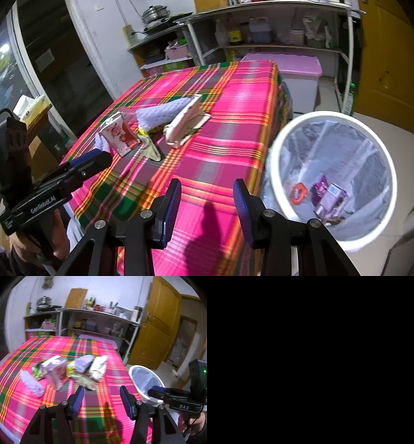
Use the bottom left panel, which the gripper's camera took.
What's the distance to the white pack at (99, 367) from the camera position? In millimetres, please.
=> I'd say 242 millimetres.
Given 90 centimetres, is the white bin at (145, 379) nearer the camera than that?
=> yes
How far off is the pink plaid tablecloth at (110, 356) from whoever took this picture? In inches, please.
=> Its depth is about 15 inches.
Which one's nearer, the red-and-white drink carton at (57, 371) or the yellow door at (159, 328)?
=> The red-and-white drink carton, I think.
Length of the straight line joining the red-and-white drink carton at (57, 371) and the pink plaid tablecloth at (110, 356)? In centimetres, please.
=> The distance is about 27 centimetres.
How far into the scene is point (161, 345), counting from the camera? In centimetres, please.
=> It's 116 centimetres away.
